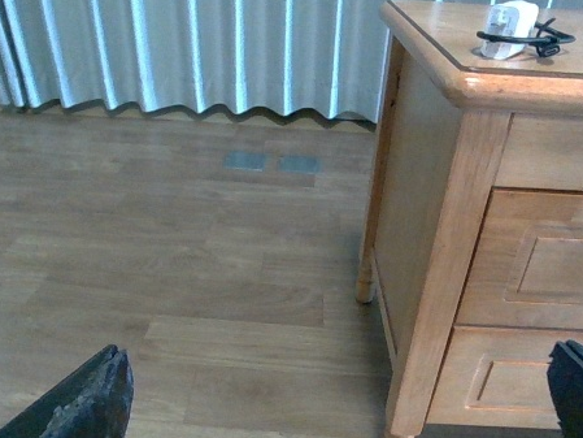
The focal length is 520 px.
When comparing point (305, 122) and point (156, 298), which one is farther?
point (305, 122)

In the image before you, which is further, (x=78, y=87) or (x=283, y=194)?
(x=78, y=87)

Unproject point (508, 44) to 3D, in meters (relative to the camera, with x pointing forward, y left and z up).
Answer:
(0.402, -0.163, 0.131)

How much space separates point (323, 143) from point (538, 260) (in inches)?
50.33

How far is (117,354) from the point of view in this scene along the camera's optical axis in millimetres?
90

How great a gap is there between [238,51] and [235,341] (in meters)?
1.18

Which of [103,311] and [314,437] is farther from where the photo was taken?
[103,311]

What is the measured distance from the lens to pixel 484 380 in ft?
1.79

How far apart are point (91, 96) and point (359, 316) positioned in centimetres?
139.7

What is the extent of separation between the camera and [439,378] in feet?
1.79

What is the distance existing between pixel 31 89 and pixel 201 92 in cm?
58.9

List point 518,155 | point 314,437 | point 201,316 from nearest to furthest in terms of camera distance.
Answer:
1. point 518,155
2. point 314,437
3. point 201,316

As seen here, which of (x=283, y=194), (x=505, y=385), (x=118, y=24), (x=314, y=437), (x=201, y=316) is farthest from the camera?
(x=118, y=24)

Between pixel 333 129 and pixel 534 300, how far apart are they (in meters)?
1.39

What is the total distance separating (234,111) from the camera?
1.89 metres

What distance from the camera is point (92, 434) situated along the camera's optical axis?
0.08 metres

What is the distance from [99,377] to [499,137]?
1.280 ft

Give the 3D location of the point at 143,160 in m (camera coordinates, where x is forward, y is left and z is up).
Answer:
(1.517, 0.430, 0.168)

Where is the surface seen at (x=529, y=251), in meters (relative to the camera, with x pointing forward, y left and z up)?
(0.465, -0.213, -0.030)

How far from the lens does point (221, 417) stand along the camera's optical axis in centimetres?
72.0

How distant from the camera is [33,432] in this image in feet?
0.23

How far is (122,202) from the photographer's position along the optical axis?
4.234 ft

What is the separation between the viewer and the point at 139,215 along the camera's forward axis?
1234 millimetres
